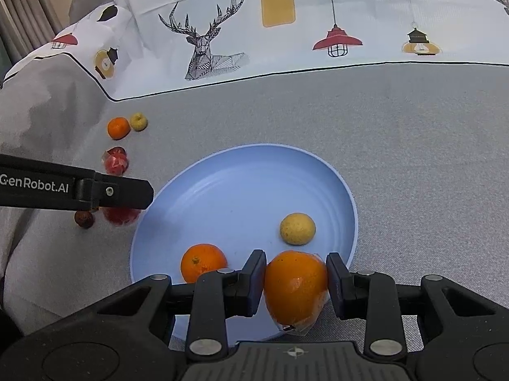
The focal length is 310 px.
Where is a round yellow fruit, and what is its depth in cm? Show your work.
Position in the image: (298, 227)
Opposite edges: (279, 229), (315, 229)
Apparent span = 315 - 279 = 36 px
Physical span ≈ 2.8 cm
Depth = focal length × physical span / apparent span = 310 × 2.8 / 36 = 24.1 cm
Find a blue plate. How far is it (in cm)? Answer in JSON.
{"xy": [232, 199], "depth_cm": 29.2}
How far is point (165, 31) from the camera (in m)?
0.537
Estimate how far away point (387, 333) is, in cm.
6.3
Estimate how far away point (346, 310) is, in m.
0.097
